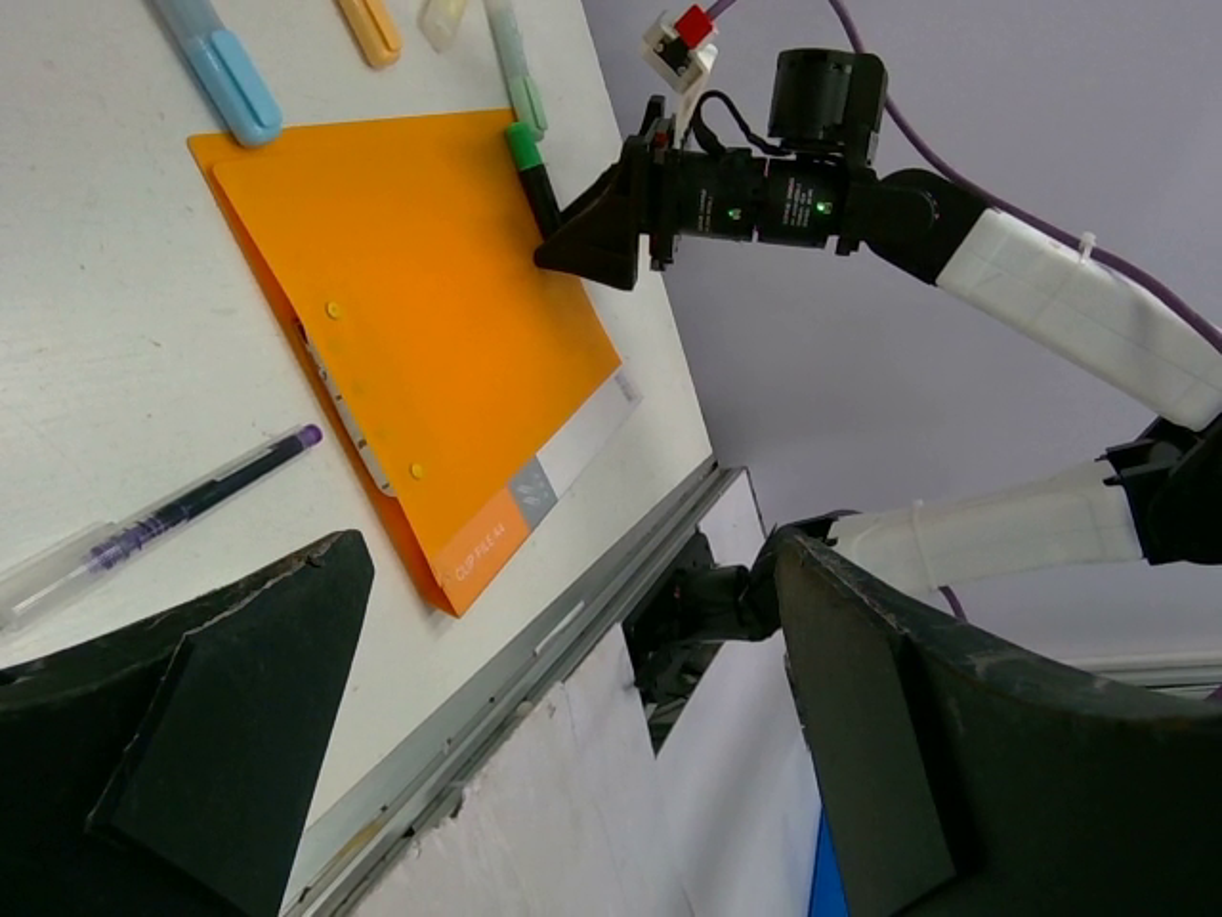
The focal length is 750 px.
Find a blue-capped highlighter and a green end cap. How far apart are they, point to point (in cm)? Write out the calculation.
Blue-capped highlighter: pixel (214, 52), depth ≈ 31.3 cm
Green end cap: pixel (520, 134), depth ≈ 54.2 cm
Difference across the image ≈ 12.5 cm
Depth difference = 54.2 − 31.3 = 22.9 cm
Distance = √(difference across the image² + depth difference²) = √(12.5² + 22.9²) = 26.1 cm
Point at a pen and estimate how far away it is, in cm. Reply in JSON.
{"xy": [65, 572], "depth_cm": 24.0}
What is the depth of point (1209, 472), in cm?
42.9
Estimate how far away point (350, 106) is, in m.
0.405
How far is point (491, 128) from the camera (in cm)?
53.4
